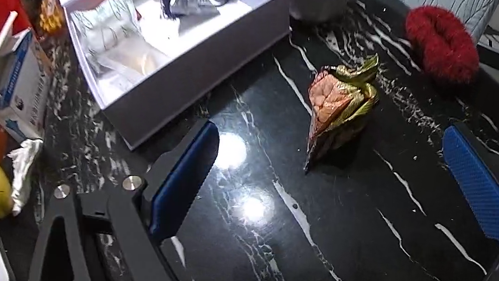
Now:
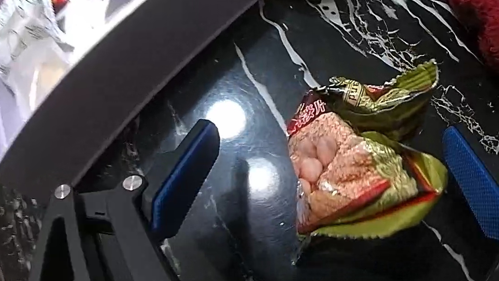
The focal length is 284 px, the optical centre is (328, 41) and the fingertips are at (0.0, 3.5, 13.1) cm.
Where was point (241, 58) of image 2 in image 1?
[277, 64]
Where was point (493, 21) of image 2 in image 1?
[428, 48]
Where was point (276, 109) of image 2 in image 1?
[299, 92]
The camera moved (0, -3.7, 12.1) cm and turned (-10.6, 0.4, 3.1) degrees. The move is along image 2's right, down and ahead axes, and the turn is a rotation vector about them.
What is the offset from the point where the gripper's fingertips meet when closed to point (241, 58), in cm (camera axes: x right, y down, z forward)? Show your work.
In image 1: (277, 64)
Lens distortion: small
Without the rotation = (277, 64) rotated by (10.6, -0.4, -3.1) degrees = (275, 14)
Disparity in y = 14 - 58 = -44 px
Pixels from centre = 14 - 41 = -27 px
Depth = (focal length * move down - pixels from centre * move ahead) / disparity = (284 * (-3.7) - (-27) * 12.1) / (-44) = (-1050.8 - (-326.7)) / (-44) = -724.1 / (-44) = 16.5 cm
Right of the camera: about -5.2 cm
Down from the camera: about 1.0 cm
From the fingertips = (right, down, depth) - fingertips = (-5.2, 1.0, 16.5) - (0.0, 3.5, 13.1) = (-5.2, -2.5, 3.4) cm
Between the fingers? no
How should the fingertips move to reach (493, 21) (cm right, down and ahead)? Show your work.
In image 1: (428, 48)
Lens distortion: too large to triangulate
Depth: about 14.8 cm
Right of the camera: about 9.8 cm
Down from the camera: about -1.2 cm
From the fingertips = (right, down, depth) - fingertips = (9.8, -1.2, 14.8) - (0.0, 3.5, 13.1) = (9.8, -4.7, 1.7) cm
Between the fingers? no
